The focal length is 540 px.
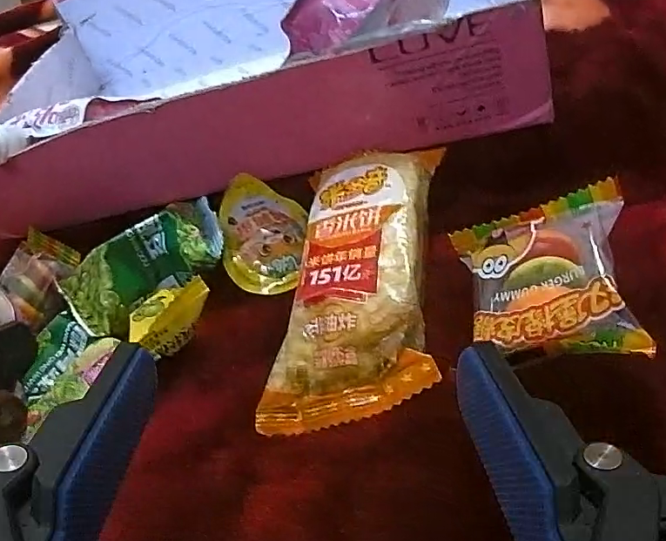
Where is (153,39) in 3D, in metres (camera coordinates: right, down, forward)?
(-0.123, -0.156, 0.327)

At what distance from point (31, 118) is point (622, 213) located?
0.249 m

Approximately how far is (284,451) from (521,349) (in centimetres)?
6.6

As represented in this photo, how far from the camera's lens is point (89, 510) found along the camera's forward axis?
0.236ft

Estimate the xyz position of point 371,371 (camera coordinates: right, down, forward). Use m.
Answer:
(0.010, 0.027, 0.143)

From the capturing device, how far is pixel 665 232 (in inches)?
5.36

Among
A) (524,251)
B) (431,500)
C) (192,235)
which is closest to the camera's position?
(431,500)

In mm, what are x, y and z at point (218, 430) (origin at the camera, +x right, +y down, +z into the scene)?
(-32, 47, 148)

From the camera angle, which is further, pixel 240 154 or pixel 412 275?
pixel 240 154

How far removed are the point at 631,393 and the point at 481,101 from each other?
0.115 m

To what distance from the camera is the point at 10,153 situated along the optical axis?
0.654 feet

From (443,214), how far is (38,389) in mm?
158

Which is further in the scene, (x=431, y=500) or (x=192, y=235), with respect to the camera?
(x=192, y=235)

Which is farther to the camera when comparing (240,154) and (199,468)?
(240,154)

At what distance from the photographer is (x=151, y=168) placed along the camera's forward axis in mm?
203

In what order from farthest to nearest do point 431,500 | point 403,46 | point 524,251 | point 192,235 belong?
point 192,235 > point 403,46 > point 524,251 > point 431,500

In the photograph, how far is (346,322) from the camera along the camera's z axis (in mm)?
145

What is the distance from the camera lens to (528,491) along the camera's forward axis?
7.5cm

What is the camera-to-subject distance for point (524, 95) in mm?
178

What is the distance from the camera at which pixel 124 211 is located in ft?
0.741

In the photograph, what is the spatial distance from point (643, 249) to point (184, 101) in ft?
0.519

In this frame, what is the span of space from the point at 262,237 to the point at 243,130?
40 mm

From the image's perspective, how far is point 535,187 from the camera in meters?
0.177
